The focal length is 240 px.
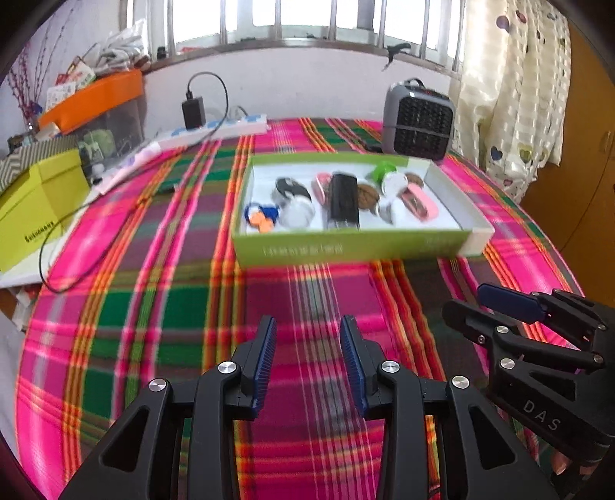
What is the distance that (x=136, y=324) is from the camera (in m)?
0.145

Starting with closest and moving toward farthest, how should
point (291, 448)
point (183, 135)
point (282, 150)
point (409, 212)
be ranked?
point (291, 448), point (409, 212), point (282, 150), point (183, 135)

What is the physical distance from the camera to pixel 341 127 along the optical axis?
0.458 metres

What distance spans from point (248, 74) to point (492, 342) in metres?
0.669

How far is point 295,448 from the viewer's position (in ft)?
0.331

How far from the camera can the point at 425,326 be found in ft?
0.503

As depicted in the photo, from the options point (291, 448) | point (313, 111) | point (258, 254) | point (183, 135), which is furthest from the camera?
point (313, 111)

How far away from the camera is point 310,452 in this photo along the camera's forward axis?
10.0 cm

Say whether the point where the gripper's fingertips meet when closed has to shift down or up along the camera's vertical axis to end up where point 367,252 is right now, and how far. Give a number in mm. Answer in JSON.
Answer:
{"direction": "up", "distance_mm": 42}

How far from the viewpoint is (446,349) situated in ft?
0.459

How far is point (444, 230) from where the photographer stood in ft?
0.561

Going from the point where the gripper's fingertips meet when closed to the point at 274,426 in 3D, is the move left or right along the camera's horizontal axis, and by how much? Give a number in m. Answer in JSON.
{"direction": "left", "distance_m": 0.018}

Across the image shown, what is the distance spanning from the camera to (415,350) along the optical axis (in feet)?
0.463

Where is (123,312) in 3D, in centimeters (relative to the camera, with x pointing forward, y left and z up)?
(15.0, 15.4, -4.3)

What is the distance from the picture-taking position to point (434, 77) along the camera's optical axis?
476 mm

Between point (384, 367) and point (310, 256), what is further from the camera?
point (310, 256)

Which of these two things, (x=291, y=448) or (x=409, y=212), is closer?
(x=291, y=448)

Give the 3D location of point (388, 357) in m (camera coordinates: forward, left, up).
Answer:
(0.138, -0.052, -0.062)

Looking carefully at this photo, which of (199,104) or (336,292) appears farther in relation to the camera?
(199,104)

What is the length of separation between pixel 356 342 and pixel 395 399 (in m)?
0.034

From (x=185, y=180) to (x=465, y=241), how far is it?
345 millimetres

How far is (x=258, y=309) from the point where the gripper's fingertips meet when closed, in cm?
4.6

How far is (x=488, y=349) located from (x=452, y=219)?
0.197 metres

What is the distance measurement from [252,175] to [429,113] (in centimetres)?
27.1

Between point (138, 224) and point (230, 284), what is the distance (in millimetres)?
160

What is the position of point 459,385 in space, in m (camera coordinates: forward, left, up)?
(0.061, -0.052, -0.043)

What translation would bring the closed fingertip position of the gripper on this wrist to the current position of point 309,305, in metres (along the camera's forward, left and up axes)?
(0.035, -0.002, 0.004)
